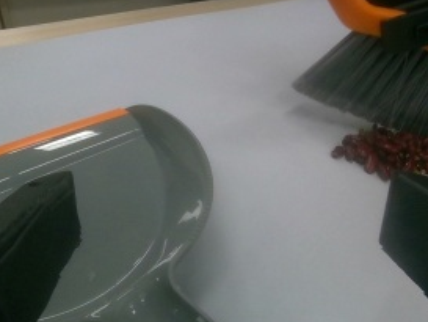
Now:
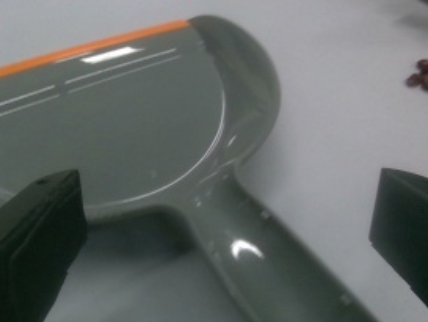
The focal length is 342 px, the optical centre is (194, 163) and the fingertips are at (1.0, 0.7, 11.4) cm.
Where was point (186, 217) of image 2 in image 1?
out of view
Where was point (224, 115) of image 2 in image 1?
[164, 207]
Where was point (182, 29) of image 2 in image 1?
[123, 116]
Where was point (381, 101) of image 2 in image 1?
[312, 175]
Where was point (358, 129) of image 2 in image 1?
[293, 205]
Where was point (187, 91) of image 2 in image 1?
[130, 180]
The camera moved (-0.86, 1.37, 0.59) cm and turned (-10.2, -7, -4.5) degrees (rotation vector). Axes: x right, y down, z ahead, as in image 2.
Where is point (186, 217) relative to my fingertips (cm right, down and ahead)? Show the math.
Same point in image 1: out of view, so can't triangulate
Depth by eye ≈ 13.8 cm
Right of the camera = (x − centre x) × depth ÷ focal length = (186 − 194) × 13.8 ÷ 342 = -0.3 cm
Down from the camera = (y − centre y) × depth ÷ focal length = (217 − 163) × 13.8 ÷ 342 = 2.2 cm
Offset = (right, down, depth) − fingertips = (-0.3, 2.2, 13.8) − (1.0, 0.7, 11.4) = (-1.3, 1.5, 2.4) cm
Would the fingertips close on that exact spot? no
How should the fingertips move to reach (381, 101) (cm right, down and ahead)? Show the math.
Same point in image 1: (312, 175)
Lens distortion: small
Corrected for the turn = (312, 175) rotated by (10.2, 7, 4.5) degrees = (363, 124)
Shift in y = 124 − 101 = 23 px
Pixels from centre = 124 − 163 = -39 px
Depth = (focal length × move down − pixels from centre × move ahead) ÷ shift = (342 × 1.37 − (-39) × 0.59) ÷ 23 = (468.54 − (-23.01)) ÷ 23 = 491.55 ÷ 23 = 21.4 cm
Right of the camera = (x − centre x) × depth ÷ focal length = (381 − 194) × 21.4 ÷ 342 = 11.7 cm
Down from the camera = (y − centre y) × depth ÷ focal length = (101 − 163) × 21.4 ÷ 342 = -3.9 cm
Offset = (right, down, depth) − fingertips = (11.7, -3.9, 21.4) − (1.0, 0.7, 11.4) = (10.7, -4.6, 10.0) cm
Would the fingertips close on that exact spot? no
